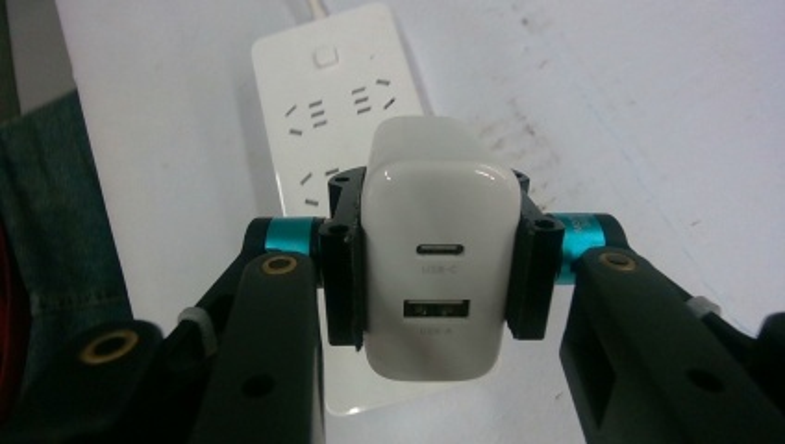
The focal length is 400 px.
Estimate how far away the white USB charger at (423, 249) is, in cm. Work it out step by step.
Actual size ≈ 3.2 cm
Opposite edges: (367, 249), (511, 249)
Size in the image = 511 - 367 = 144 px
Depth = focal length · actual size / size in the image = 400 · 3.2 / 144 = 8.9 cm
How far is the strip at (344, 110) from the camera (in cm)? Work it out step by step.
Actual size ≈ 8.6 cm
Opposite edges: (267, 133), (417, 90)
Size in the image = √((417 - 267)² + (133 - 90)²) = 156 px
Depth = focal length · actual size / size in the image = 400 · 8.6 / 156 = 22.1 cm
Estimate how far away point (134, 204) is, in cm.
25.8
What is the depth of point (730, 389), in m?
0.05
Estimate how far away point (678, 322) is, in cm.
6.2
